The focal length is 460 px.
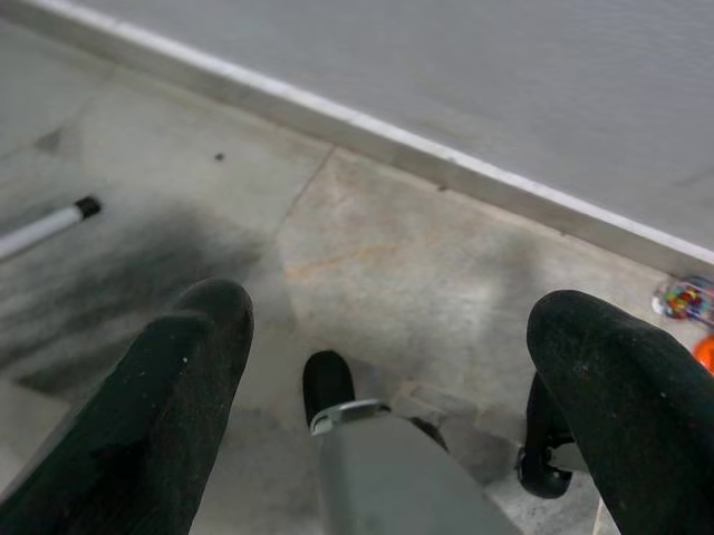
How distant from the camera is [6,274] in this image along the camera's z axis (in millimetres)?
656

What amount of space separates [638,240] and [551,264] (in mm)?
117

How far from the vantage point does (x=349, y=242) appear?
2.215 ft

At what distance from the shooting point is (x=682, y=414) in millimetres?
60

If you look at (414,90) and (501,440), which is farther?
(501,440)

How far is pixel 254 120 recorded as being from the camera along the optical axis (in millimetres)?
697

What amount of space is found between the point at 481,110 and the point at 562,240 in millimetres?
288

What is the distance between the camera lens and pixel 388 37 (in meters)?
0.439

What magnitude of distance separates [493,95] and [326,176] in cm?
29.6

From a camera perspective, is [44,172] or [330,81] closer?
[330,81]

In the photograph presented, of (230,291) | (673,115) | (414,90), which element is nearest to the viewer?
(230,291)

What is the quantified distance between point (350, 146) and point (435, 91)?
0.211 meters

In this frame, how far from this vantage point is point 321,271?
0.668 meters

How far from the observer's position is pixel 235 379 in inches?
3.61

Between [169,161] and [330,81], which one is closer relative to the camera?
[330,81]

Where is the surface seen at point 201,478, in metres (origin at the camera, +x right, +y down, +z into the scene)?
(-0.027, 0.035, 0.076)

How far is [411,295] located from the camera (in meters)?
0.668

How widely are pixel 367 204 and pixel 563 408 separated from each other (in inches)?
23.90

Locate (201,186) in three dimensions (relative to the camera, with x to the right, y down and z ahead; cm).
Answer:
(-24.1, -12.5, 68.2)

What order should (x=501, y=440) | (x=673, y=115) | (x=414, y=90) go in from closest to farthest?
(x=673, y=115) → (x=414, y=90) → (x=501, y=440)

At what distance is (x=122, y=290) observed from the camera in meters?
0.659

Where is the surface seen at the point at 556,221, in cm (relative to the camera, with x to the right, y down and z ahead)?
(28.4, -7.0, 66.1)

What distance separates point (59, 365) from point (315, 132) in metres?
0.498
